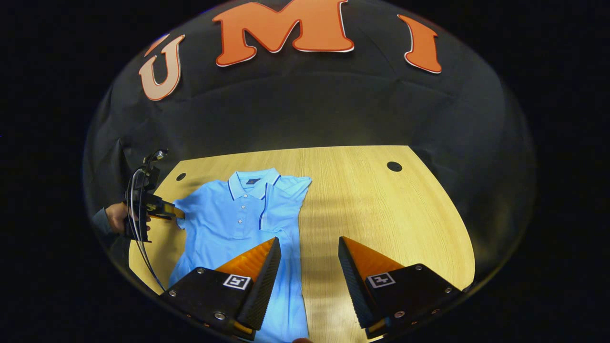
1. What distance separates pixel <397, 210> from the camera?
In this image, the depth of pixel <397, 210> is roughly 306 millimetres.
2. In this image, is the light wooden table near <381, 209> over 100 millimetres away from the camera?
yes
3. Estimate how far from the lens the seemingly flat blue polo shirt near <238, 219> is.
Relative to the camera, the seemingly flat blue polo shirt near <238, 219> sits at a depth of 326 millimetres.
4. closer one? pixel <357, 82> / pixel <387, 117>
Looking at pixel <357, 82> and pixel <387, 117>, what sits nearer the lens is pixel <357, 82>.
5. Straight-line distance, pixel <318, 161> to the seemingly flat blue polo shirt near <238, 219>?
A straight line from pixel <318, 161> to the seemingly flat blue polo shirt near <238, 219> would be 306 millimetres long.
